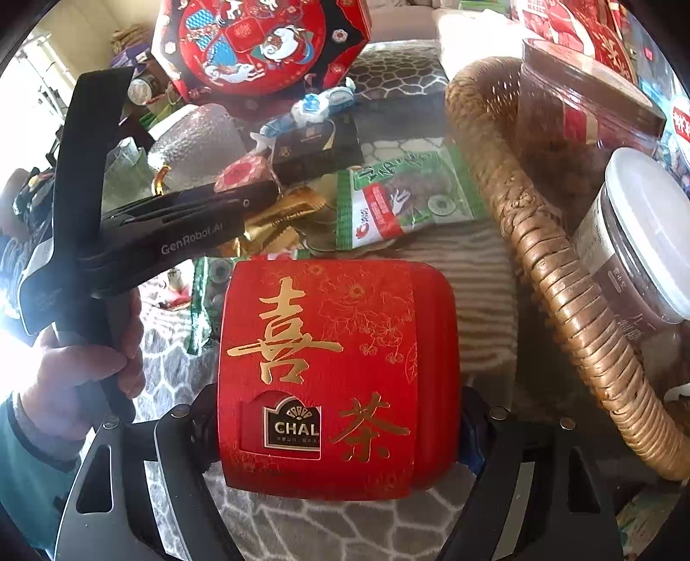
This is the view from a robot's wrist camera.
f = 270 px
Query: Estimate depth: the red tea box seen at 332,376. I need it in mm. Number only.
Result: 68
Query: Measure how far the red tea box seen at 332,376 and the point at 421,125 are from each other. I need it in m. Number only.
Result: 0.230
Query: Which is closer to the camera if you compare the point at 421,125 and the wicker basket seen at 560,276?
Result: wicker basket seen at 560,276
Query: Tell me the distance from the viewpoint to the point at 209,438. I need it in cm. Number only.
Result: 6.4
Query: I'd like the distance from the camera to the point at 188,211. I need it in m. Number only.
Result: 0.102
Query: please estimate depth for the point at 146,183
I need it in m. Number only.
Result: 0.231
